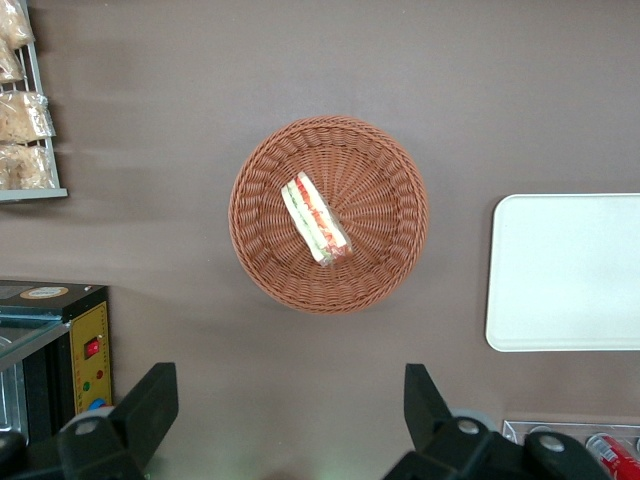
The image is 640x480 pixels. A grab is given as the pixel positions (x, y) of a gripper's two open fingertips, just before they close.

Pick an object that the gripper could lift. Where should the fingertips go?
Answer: [[291, 233], [335, 206]]

